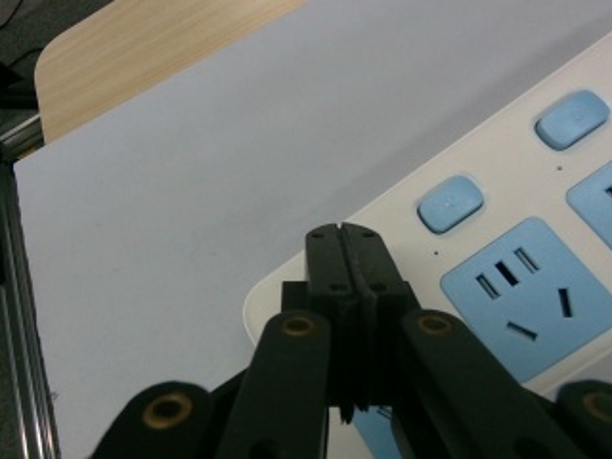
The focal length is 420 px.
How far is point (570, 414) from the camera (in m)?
0.055
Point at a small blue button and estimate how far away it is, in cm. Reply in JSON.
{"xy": [578, 115], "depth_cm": 11.8}
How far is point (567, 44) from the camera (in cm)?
15.7
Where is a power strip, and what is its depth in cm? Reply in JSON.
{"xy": [544, 228], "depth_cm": 11.5}
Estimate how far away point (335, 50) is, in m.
0.184
